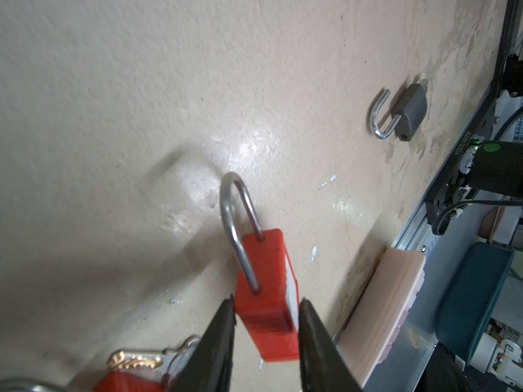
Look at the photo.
Figure out if the end effector must move up or down in its own image frame to point at the red padlock at (x=264, y=275). Format: JSON
=> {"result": "up"}
How far must the arm move sideways so the gripper is aligned with the brass key at (x=137, y=360), in cm? Format: JSON Use signs: + is right.
=> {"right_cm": -5.7}
The grey padlock at (x=411, y=110) — how much sideways and how much up or down to line up, in cm? Format: JSON Positive means right and up.
=> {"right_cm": 11.3, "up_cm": 5.8}
how far ahead along the gripper direction is the grey padlock at (x=411, y=110)
Give it in cm. Format: JSON
=> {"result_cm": 11.5}
Compute the distance along the gripper's forward axis from the finger tips to the red padlock at (x=264, y=275). Give it in cm. Format: JSON
=> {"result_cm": 0.8}
